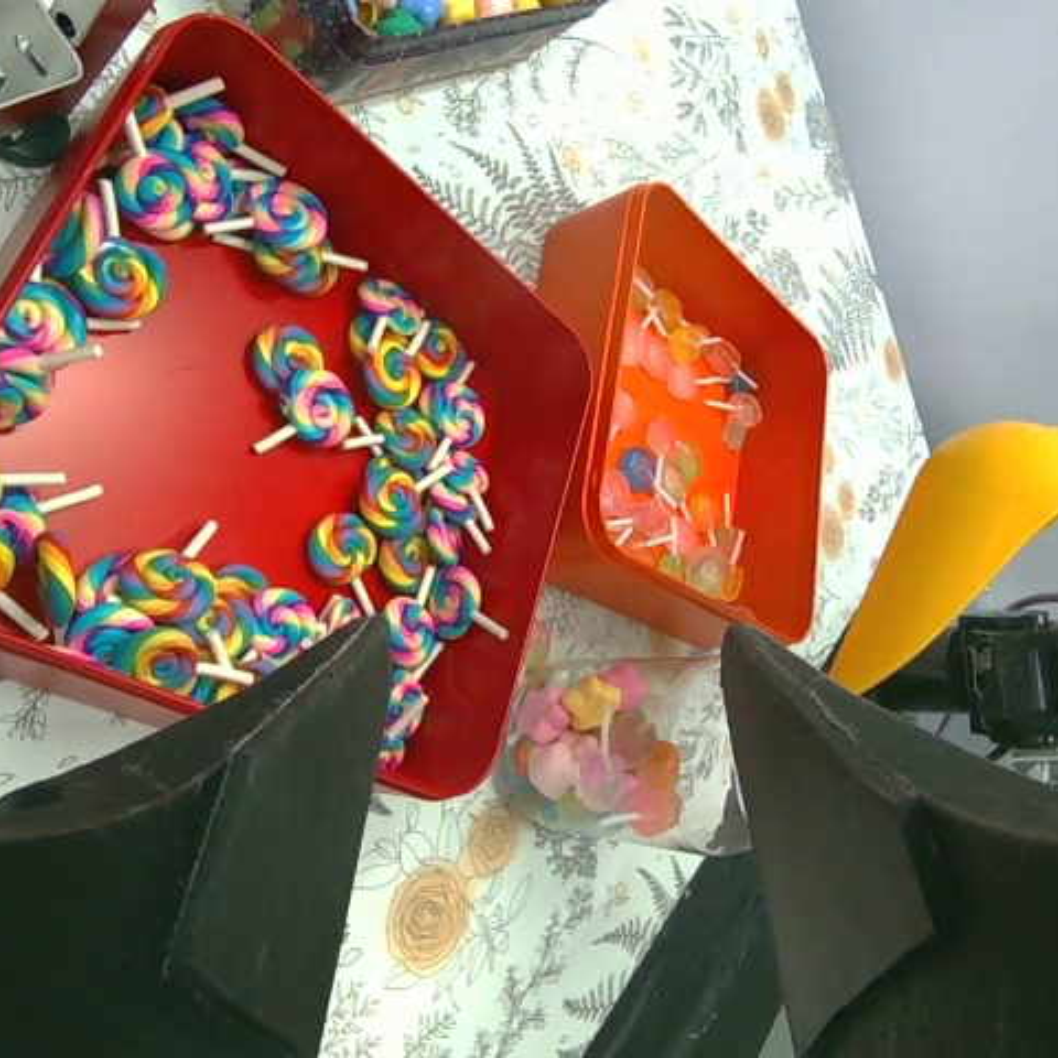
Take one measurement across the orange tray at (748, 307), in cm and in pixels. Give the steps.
True span: about 21.9 cm
Opposite edges: (679, 196), (692, 641)
Span in pixels = sqrt((692 - 679)^2 + (641 - 196)^2) = 445 px
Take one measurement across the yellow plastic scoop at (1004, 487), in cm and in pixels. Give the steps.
True span: about 3.8 cm
Opposite edges: (961, 434), (1039, 531)
Span in pixels = sqrt((1039 - 961)^2 + (531 - 434)^2) = 124 px
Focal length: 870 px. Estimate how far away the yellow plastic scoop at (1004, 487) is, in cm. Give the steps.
Depth = focal length * true span / span in pixels = 870 * 3.8 / 124 = 26.7 cm
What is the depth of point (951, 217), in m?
0.723
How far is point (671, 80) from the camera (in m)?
0.522
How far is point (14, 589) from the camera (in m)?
0.232
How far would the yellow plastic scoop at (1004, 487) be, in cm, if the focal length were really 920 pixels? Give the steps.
Depth = focal length * true span / span in pixels = 920 * 3.8 / 124 = 28.2 cm
